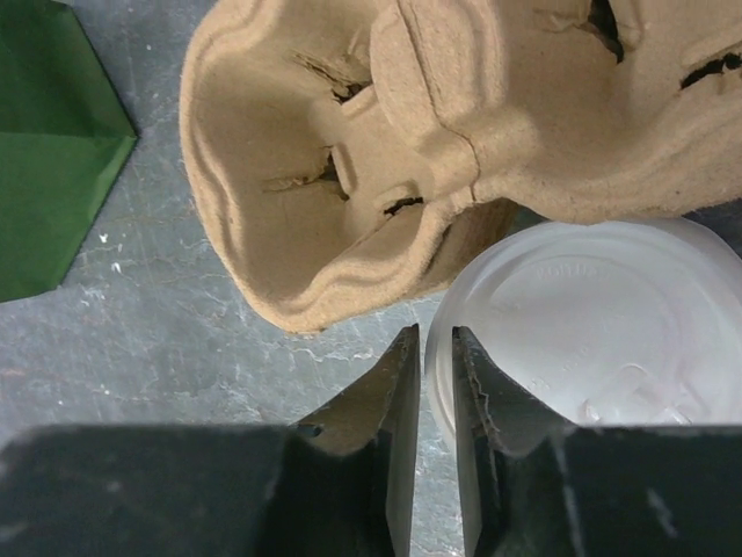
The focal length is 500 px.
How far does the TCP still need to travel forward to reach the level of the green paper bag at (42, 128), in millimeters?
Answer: 158 millimetres
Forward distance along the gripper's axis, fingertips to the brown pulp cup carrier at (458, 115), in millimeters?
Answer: 20 millimetres
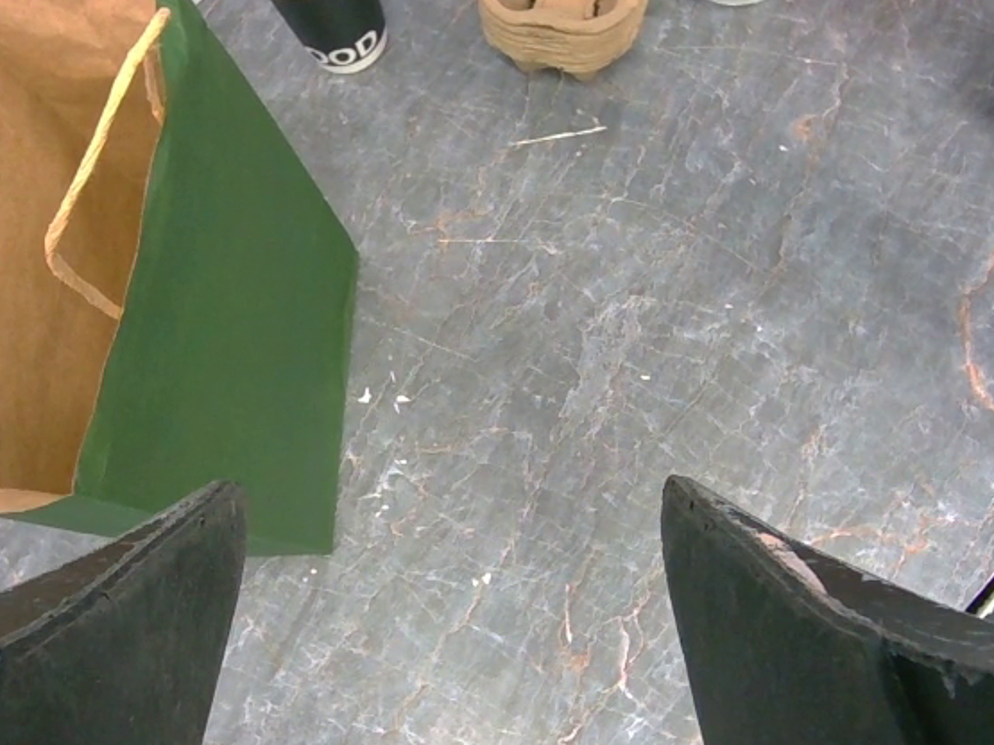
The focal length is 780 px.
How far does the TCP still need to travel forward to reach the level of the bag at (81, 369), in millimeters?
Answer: 196 millimetres
